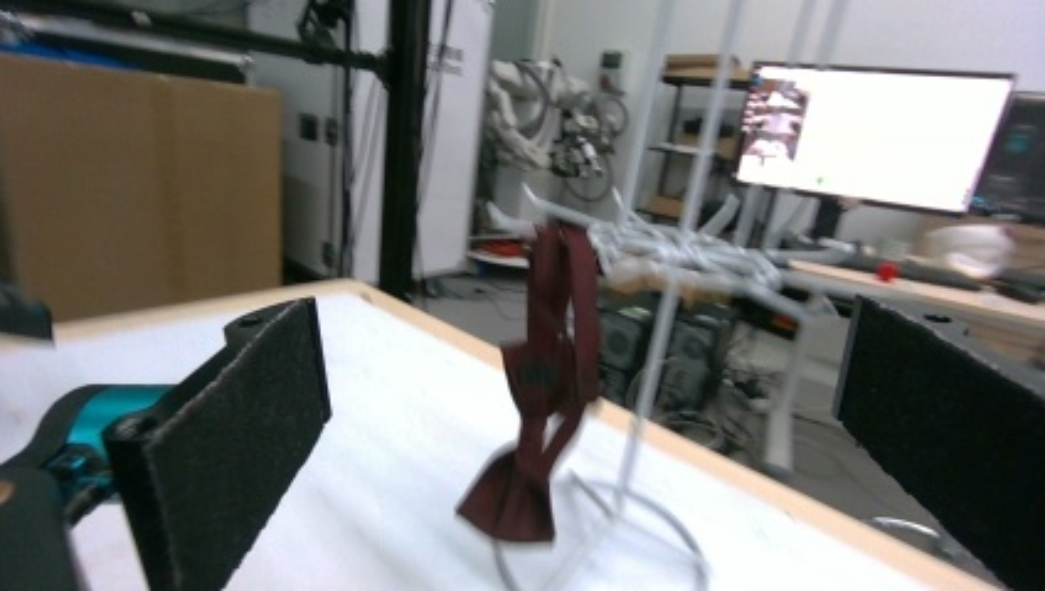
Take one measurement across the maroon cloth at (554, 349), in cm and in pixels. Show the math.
Real size ≈ 16.3 cm
Edges: (504, 540), (585, 236)
Size in the image = sqrt((585 - 504)^2 + (540 - 236)^2) = 315 px
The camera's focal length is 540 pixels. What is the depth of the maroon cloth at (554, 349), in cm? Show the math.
Depth = focal length * real size / size in the image = 540 * 16.3 / 315 = 27.9 cm
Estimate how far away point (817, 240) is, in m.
1.647
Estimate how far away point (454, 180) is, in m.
2.736
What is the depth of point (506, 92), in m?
3.053
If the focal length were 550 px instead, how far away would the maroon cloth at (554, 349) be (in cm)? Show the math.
Depth = focal length * real size / size in the image = 550 * 16.3 / 315 = 28.5 cm
